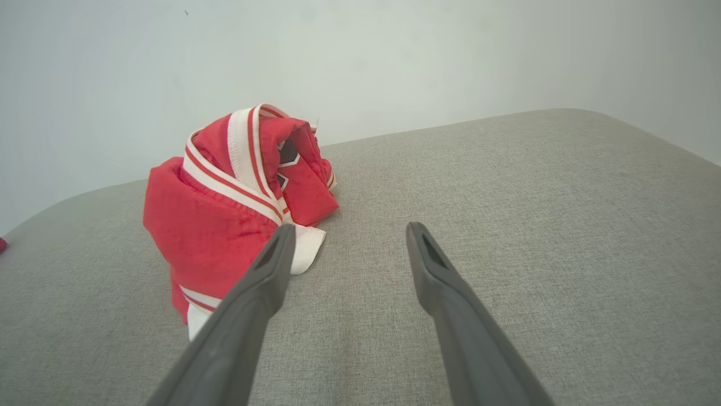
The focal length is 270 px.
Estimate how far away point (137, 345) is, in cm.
20.5
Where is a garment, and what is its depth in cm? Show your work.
Position in the image: (249, 184)
Edges: (162, 253), (321, 158)
Size in the image = √((321 − 162)² + (253 − 158)²) = 185 px
Actual size ≈ 14.4 cm
Distance from the camera = focal length × actual size ÷ size in the image = 270 × 14.4 ÷ 185 = 21.0 cm
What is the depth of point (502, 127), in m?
0.39
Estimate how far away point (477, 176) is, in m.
0.29
